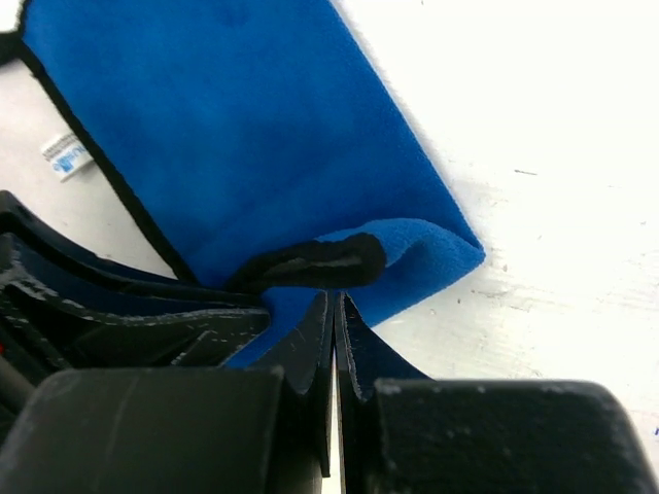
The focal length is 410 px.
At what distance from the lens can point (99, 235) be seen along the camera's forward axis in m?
0.24

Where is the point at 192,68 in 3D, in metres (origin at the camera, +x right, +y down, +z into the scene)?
(-0.070, -0.089, 0.194)

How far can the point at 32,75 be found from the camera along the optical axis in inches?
8.60

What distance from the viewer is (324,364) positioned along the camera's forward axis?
8.3cm

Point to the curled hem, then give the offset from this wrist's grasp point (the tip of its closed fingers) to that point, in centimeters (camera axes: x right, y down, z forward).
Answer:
(309, 262), offset (-1.1, -1.4, 2.4)

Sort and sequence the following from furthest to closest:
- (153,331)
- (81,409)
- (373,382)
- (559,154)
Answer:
(559,154), (153,331), (373,382), (81,409)

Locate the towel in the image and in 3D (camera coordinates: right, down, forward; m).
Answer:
(237,134), at (-0.049, -0.058, 0.197)

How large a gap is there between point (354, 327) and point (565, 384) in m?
0.08

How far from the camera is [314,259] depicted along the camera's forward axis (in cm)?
17.0

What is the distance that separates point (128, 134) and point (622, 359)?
270 mm

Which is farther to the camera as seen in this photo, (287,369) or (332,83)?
(332,83)

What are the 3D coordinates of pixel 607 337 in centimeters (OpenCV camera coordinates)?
(12.5, 3.9, 18.6)

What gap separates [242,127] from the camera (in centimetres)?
19.5

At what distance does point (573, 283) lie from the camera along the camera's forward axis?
182 mm

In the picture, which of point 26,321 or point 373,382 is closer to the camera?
point 373,382

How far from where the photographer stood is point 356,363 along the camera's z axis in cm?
8.3

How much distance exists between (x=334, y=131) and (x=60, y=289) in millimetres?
123

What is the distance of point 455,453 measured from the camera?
0.098ft

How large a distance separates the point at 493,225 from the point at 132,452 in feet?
0.58
